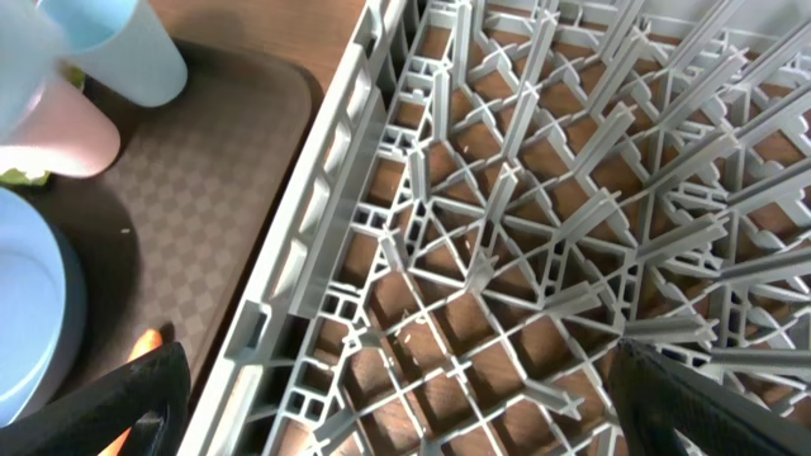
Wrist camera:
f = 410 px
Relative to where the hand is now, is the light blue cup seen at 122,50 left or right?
My answer: left.
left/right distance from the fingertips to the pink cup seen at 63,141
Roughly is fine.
Around 0.24 m left.
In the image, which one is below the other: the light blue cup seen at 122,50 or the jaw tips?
In the image, the jaw tips are below the light blue cup seen at 122,50.
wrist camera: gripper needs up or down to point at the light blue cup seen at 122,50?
Shift up, then it points at the light blue cup seen at 122,50.
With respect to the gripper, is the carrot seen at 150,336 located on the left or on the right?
The answer is left.
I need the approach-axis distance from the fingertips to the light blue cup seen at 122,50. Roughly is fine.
Approximately 0.24 m.
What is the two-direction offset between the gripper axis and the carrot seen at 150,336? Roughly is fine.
In the gripper's own frame, pointing the fingers straight at the carrot seen at 150,336 calls for a shift of 0.18 m left and 0.12 m down.
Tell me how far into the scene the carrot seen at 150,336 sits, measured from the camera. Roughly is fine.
Approximately 0.29 m.
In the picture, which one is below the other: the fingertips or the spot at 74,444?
In the picture, the spot at 74,444 is below the fingertips.
